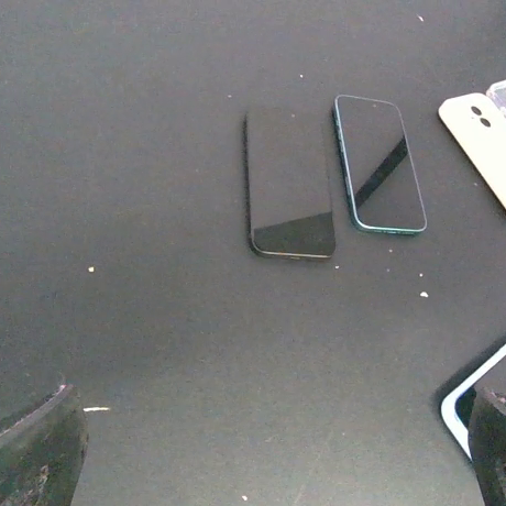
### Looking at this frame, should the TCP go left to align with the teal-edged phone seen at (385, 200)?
no

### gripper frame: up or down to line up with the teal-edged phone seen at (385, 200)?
down

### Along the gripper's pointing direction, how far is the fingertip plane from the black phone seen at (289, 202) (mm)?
about 267 mm

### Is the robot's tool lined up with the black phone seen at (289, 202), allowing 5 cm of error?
yes

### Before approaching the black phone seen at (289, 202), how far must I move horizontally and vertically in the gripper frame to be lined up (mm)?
right 8 mm, down 33 mm

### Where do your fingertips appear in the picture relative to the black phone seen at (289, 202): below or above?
below

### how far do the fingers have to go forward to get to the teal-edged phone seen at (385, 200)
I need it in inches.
about 11.7 in

